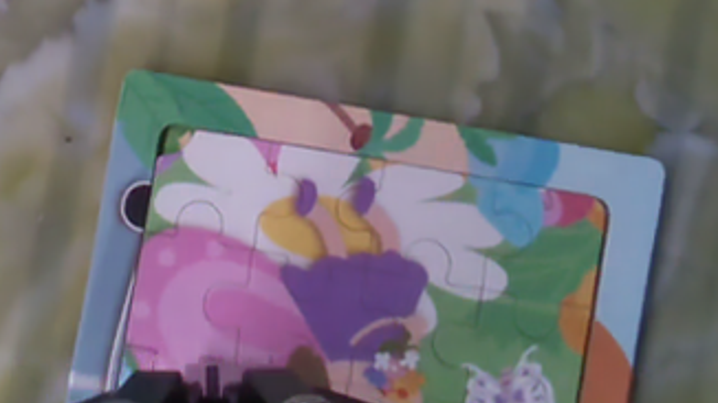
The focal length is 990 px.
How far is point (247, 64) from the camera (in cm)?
27.2
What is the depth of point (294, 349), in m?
0.264
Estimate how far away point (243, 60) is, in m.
0.272
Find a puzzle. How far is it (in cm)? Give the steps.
Location: (388, 278)
Edges: (141, 243), (588, 324)
Size in pixels = √((588 - 141)² + (324 - 243)²) = 454 px
Actual size ≈ 12.1 cm
Depth = focal length · actual size / size in pixels = 990 · 12.1 / 454 = 26.4 cm
